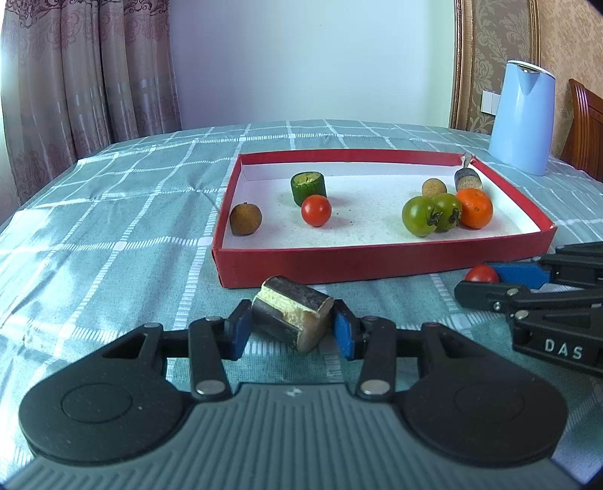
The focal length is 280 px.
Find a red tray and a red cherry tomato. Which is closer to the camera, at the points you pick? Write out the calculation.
Red tray: at (367, 189), depth ≈ 30.5 cm
Red cherry tomato: at (317, 206), depth ≈ 23.5 cm
Compare the depths: 23.5 < 30.5
Closer: red cherry tomato
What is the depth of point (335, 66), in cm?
97.3
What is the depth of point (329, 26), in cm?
87.8
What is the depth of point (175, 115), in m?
1.183
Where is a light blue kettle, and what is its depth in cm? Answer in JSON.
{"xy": [522, 131], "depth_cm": 39.3}
